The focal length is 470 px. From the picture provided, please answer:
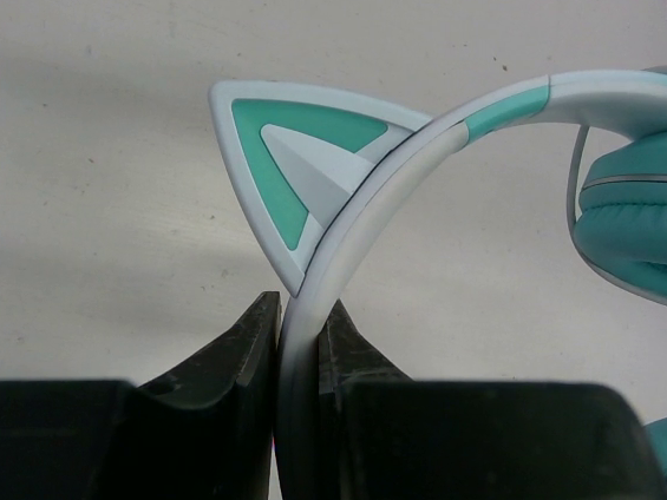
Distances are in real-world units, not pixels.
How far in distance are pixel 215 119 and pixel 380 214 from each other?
0.145 ft

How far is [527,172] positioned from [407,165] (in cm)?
44.9

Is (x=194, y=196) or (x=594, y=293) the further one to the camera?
(x=594, y=293)

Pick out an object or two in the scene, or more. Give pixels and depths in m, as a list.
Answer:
- ear cup [646,218]: 0.121 m
- thin pale headband [422,156]: 0.109 m

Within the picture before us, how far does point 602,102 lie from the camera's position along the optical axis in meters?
0.115

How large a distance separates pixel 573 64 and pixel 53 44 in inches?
21.35

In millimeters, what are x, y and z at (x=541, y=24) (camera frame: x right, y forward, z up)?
(239, 537, 260)

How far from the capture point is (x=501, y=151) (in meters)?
0.495

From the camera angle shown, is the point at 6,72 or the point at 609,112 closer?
the point at 609,112

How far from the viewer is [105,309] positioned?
1.056 feet

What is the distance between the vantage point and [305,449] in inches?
4.17

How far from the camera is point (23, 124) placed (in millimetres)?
309

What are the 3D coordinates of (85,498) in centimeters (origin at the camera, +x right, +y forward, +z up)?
(-1.8, 3.3, -1.8)

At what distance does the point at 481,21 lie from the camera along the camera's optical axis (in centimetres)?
49.8

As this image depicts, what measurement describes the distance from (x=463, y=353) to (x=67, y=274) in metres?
0.350

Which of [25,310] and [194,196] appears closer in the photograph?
[25,310]

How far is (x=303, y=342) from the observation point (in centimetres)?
10.8

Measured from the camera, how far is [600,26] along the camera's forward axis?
58.3 centimetres
